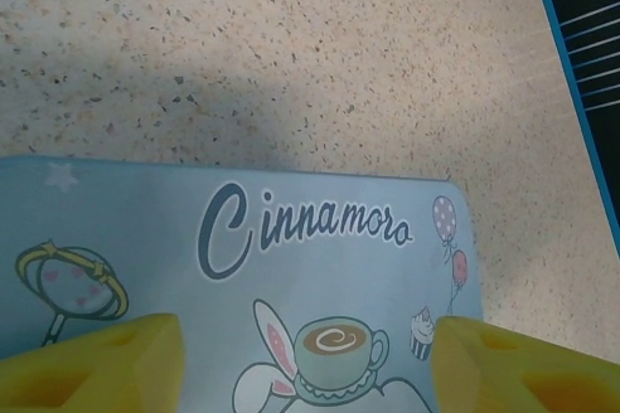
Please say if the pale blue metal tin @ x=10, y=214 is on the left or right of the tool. Left.
